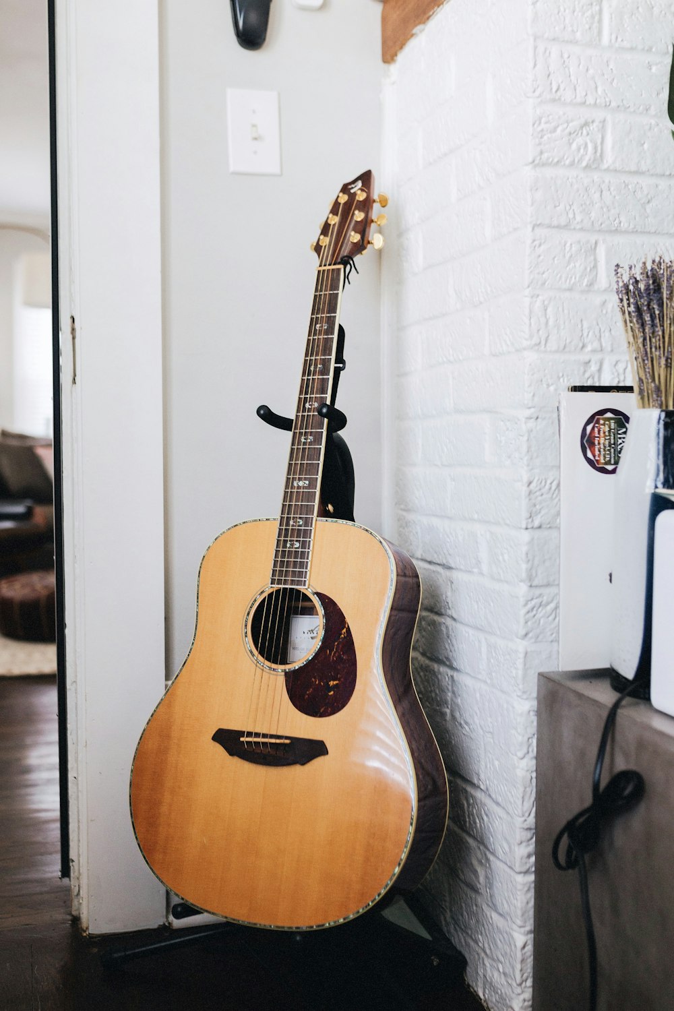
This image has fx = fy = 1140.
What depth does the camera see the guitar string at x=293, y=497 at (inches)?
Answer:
59.7 inches or so.
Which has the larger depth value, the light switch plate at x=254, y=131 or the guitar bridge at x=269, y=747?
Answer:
The light switch plate, by depth.
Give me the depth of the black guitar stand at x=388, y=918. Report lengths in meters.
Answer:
The camera is 1.633 meters from the black guitar stand at x=388, y=918.
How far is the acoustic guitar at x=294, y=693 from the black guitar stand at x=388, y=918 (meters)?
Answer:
Somewhere around 0.420 meters.
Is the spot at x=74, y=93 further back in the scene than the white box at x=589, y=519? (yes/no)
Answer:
yes
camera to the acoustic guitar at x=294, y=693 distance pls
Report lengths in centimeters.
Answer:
About 144.1 centimeters.
